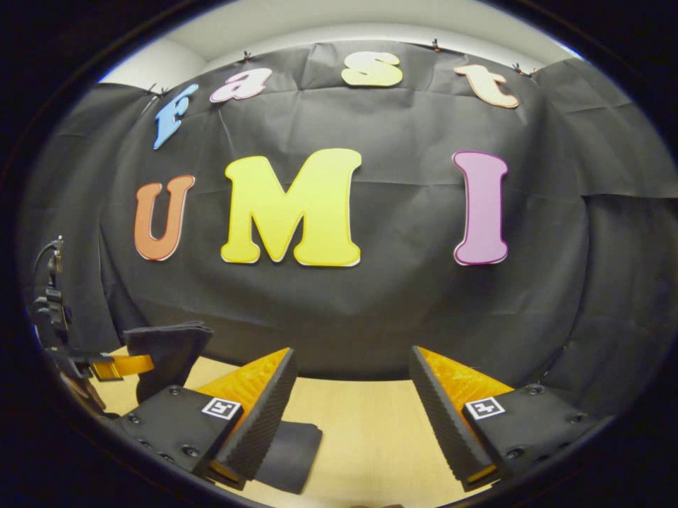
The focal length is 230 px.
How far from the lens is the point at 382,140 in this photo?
20.94 inches

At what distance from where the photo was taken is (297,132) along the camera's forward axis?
0.562m

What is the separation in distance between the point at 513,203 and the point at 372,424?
2.392ft

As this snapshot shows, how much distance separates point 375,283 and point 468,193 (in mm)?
339

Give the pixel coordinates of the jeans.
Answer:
(168, 348)

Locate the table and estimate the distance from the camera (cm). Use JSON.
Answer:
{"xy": [360, 431], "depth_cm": 35.7}

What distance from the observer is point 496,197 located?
454 millimetres

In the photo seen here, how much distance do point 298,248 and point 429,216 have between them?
0.328 metres

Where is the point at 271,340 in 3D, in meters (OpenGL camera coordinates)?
(-0.196, -0.277, -0.583)

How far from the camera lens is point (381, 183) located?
52.2 cm

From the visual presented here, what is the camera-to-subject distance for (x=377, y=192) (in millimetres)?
522

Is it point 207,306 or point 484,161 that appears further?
point 207,306

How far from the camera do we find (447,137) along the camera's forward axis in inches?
19.78

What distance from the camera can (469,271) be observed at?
500 mm

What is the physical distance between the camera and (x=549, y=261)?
1.543 ft

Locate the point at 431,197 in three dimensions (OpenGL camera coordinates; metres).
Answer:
(0.219, 0.154, -0.496)

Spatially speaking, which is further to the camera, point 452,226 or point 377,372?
point 377,372

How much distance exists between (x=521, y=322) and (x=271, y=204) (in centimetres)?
85.3
